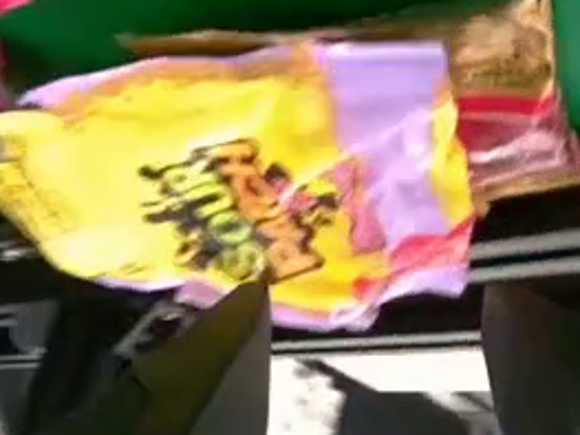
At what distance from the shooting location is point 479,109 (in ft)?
0.399

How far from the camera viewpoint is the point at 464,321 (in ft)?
0.697

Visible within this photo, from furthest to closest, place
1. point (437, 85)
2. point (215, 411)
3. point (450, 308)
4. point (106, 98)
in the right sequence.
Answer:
1. point (450, 308)
2. point (106, 98)
3. point (437, 85)
4. point (215, 411)

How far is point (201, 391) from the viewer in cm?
7.2

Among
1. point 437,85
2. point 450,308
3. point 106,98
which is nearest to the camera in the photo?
point 437,85

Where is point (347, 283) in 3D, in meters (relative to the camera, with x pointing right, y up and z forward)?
(0.012, -0.013, 0.143)

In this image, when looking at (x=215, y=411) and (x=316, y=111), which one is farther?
(x=316, y=111)

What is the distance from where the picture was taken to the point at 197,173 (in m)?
0.134

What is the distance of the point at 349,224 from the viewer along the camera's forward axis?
133 millimetres

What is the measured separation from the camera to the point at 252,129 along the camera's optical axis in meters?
0.123

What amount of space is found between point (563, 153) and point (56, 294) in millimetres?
183

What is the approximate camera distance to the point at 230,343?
8.4 cm

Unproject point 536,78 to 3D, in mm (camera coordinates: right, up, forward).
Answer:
(41, 23, 118)

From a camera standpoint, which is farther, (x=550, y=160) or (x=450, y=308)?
(x=450, y=308)

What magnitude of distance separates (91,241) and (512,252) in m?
0.094

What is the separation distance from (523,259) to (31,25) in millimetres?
119

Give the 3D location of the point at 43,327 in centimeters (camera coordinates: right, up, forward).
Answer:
(-8.6, -3.8, 25.5)

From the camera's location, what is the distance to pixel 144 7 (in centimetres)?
13.6

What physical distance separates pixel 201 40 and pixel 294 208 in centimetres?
3.4

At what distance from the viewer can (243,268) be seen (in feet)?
0.485

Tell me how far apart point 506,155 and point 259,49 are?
49 mm

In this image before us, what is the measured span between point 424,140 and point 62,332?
0.177 m
